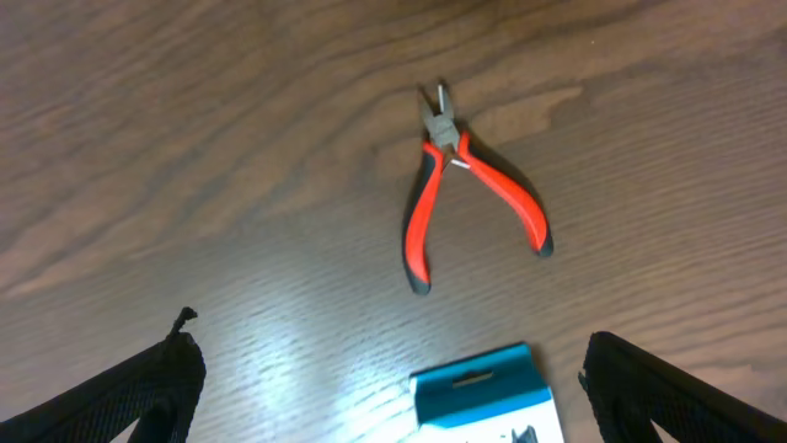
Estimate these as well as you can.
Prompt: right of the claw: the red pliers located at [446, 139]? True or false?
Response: True.

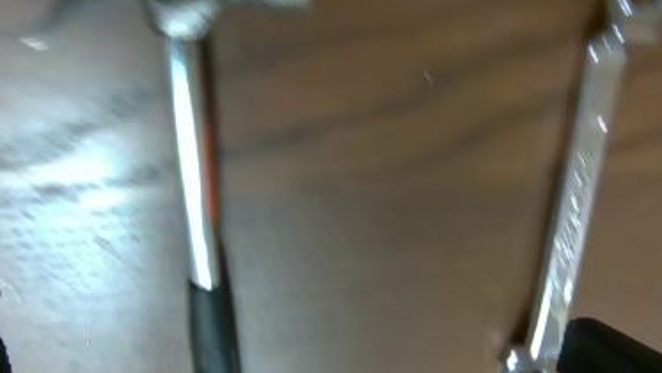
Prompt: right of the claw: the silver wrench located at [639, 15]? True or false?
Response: True.

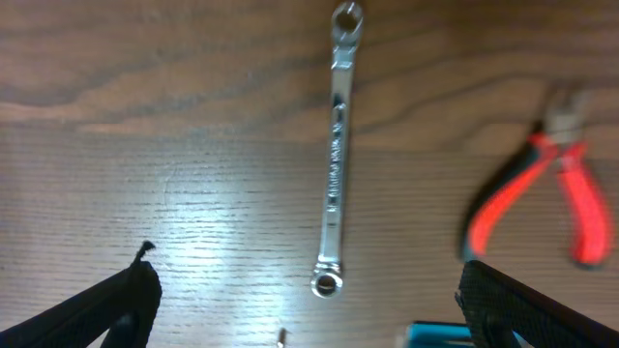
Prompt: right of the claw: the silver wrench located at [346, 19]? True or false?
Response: True.

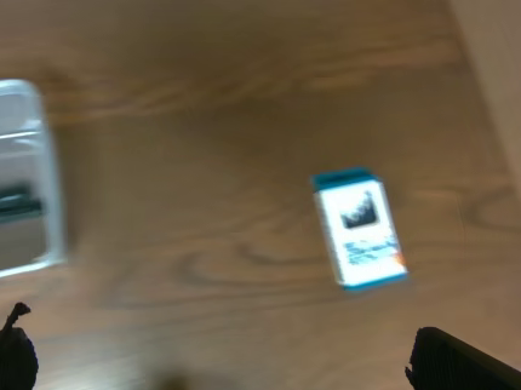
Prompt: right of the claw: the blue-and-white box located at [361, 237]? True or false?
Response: True.

